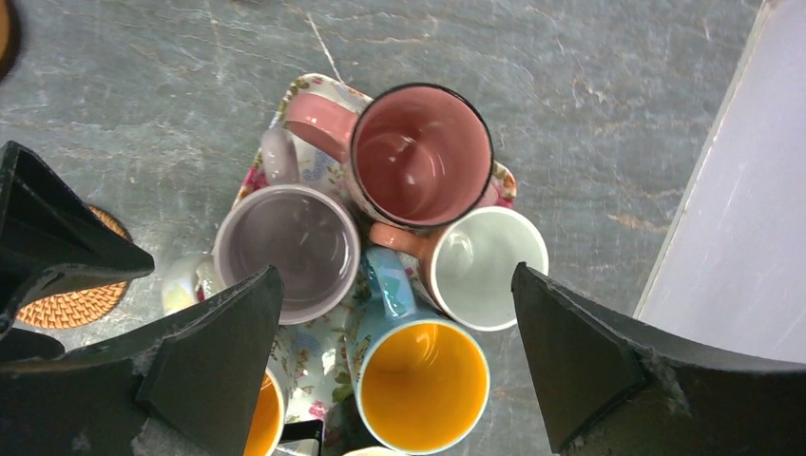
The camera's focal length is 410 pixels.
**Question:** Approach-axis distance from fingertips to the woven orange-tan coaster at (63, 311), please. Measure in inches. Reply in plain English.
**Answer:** Close to 2.7 inches.

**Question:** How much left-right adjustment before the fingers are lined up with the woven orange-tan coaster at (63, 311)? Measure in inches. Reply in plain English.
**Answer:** Just about 10.3 inches to the left.

